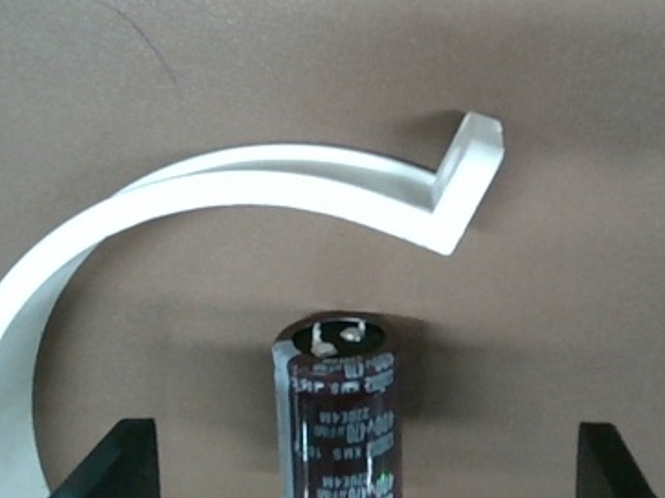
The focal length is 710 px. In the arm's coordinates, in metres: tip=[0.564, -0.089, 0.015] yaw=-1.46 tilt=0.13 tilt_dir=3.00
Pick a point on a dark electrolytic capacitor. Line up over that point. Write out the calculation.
Dark electrolytic capacitor: at (335, 359)
Going straight down, the gripper lands at: (367, 461)
Gap right in the image ≈ -0.006 m
Gap up in the image ≈ 0.028 m
Image right, in the arm's axes = (cos(yaw), sin(yaw)) = (cos(-1.46), sin(-1.46)) = (0.111, -0.994)
Image up, in the arm's axes = (-sin(yaw), cos(yaw)) = (0.994, 0.111)
Move = gap right × image right + gap up × image up = -0.006 × (0.111, -0.994) + 0.028 × (0.994, 0.111) = (0.027, 0.009) m
Goal = tip + move = (0.564, -0.089) + (0.027, 0.009) = (0.591, -0.080) m
Distance to move = √(0.027² + 0.009²) = 0.028 m
Lined up before moving (within 0.02 m)? 0.028 ≥ 0.02, so no
